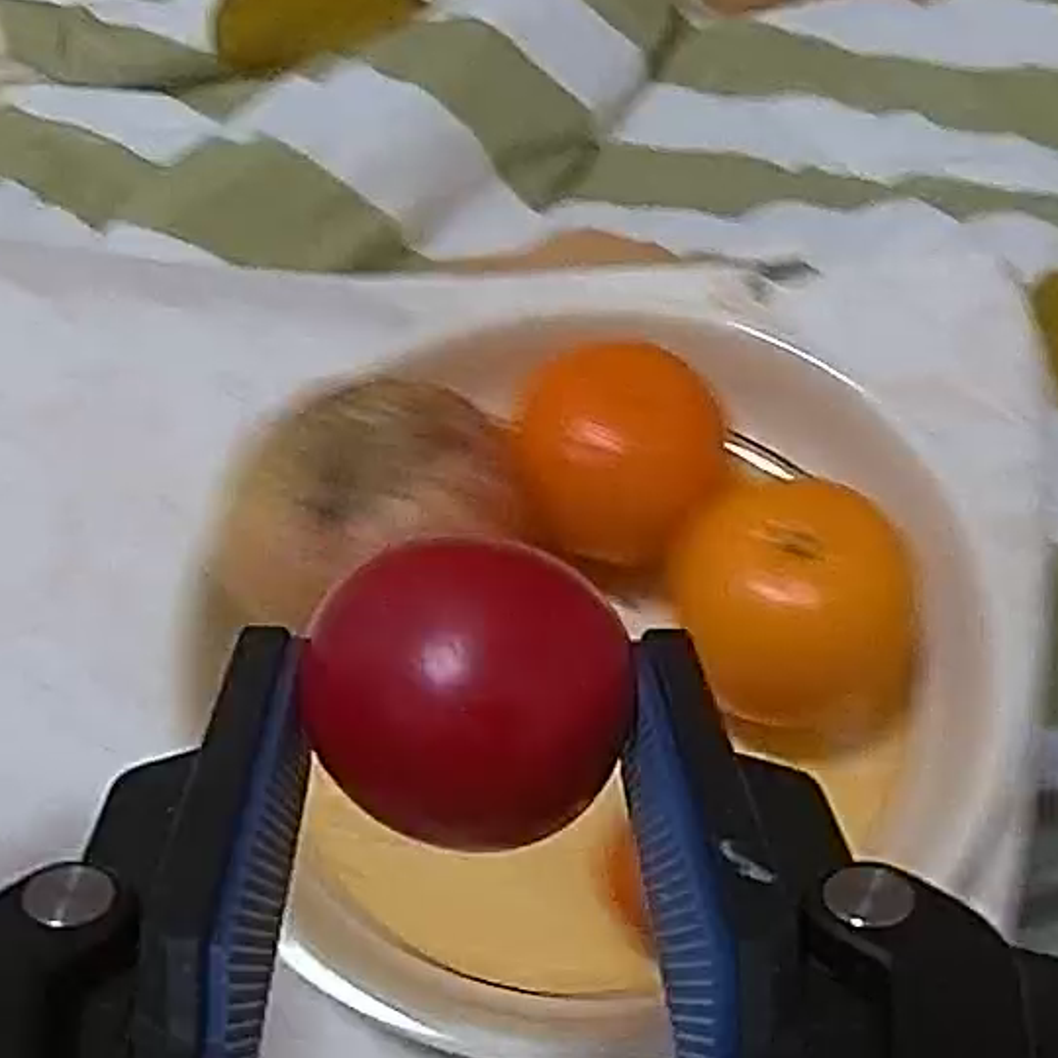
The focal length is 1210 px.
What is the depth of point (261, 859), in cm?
9.0
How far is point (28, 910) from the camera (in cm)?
7.7
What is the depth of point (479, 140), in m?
0.654
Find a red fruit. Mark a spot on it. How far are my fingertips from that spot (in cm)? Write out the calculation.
Where the fingertips would meet: at (465, 698), depth ≈ 12.9 cm
Red fruit: at (469, 694), depth ≈ 10.4 cm
Ahead = object depth - fingertip depth = 10.4 - 12.9 = -2.5 cm
Right of the fingertips ≈ 0.0 cm
Down from the fingertips ≈ -0.7 cm
Distance = √(ahead² + right² + down²) = √((-2.5)² + 0.0² + (-0.7)²) = 2.6 cm
